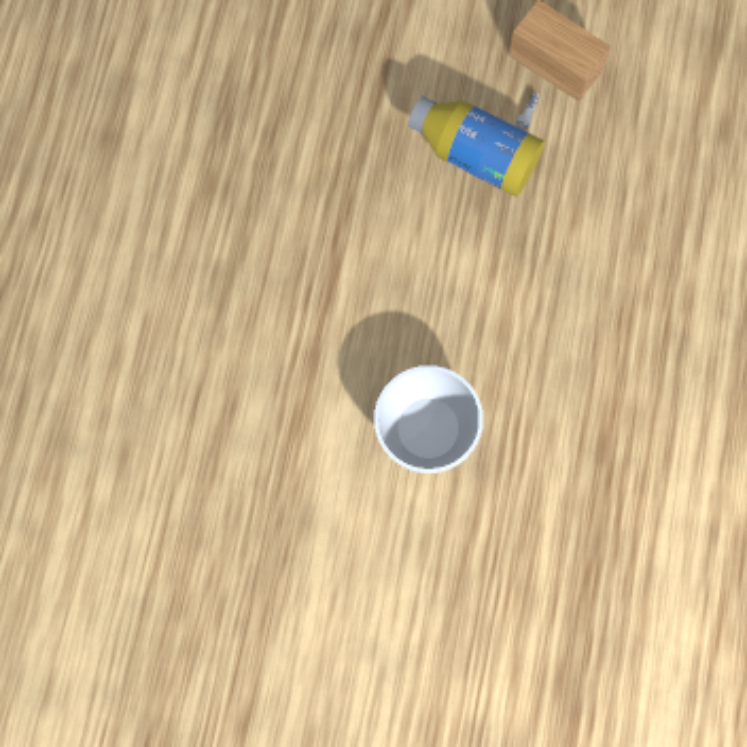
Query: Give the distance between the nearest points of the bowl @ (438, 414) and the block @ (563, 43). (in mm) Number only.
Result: 291
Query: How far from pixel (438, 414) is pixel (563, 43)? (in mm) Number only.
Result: 349
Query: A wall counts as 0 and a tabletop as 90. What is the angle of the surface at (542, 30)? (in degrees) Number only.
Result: 90
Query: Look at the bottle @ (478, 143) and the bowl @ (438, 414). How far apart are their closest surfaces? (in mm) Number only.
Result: 174
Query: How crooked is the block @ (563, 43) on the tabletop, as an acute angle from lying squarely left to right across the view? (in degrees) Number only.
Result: 37
